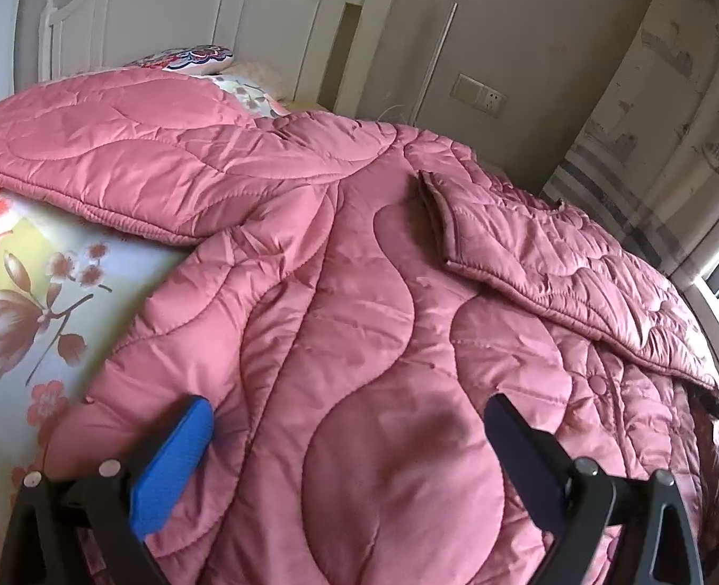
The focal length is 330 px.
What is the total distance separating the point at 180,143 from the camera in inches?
6.93

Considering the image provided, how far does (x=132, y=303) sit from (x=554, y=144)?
4.037ft

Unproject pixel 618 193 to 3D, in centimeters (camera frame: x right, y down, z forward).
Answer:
(67.8, -26.9, 62.6)

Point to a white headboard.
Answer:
(191, 27)

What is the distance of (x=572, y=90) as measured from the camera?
29.98 inches

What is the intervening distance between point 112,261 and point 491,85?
3.611 feet

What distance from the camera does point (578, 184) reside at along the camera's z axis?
0.720 metres

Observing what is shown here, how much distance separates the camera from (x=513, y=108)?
867 millimetres

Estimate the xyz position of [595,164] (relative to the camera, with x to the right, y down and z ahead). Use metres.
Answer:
(0.644, -0.356, 0.668)

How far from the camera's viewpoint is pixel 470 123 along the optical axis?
930 mm

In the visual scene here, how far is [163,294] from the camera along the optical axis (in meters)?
0.108

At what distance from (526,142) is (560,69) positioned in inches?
12.27

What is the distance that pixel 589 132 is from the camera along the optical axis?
2.168ft

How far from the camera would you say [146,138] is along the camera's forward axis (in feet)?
0.531

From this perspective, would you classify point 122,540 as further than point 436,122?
No

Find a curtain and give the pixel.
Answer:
(668, 106)

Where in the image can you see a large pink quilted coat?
(350,287)

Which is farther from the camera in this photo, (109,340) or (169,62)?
(169,62)

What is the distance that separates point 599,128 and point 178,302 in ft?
3.298

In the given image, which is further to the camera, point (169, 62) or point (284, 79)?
point (284, 79)
